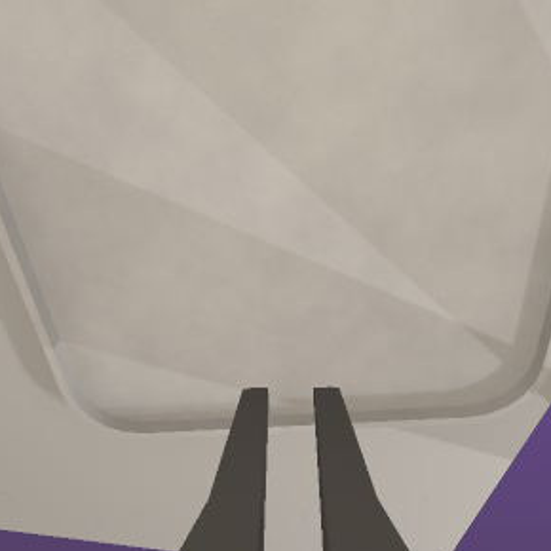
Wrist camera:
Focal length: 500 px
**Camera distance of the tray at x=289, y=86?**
It's about 19.7 cm away.

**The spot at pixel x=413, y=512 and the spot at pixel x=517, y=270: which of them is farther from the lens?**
Farther: the spot at pixel x=413, y=512

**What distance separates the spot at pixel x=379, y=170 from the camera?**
Its depth is about 21.0 cm.

